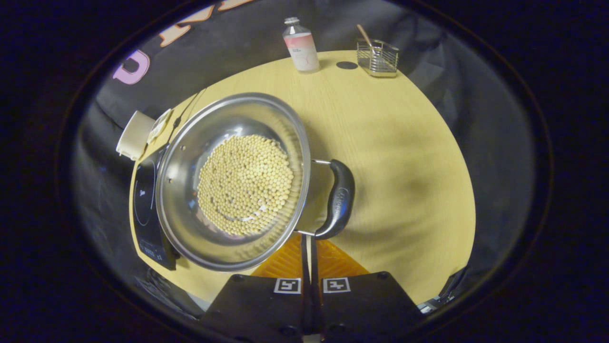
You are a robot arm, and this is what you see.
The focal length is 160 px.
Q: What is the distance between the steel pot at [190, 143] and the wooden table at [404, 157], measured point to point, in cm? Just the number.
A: 37.0
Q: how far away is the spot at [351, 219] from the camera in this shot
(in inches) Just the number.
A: 7.1
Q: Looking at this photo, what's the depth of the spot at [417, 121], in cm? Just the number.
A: 20.3
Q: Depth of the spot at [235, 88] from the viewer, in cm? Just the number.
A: 34.4
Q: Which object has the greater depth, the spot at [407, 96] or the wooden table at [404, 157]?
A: spot at [407, 96]
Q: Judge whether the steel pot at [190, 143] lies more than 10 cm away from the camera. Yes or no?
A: yes
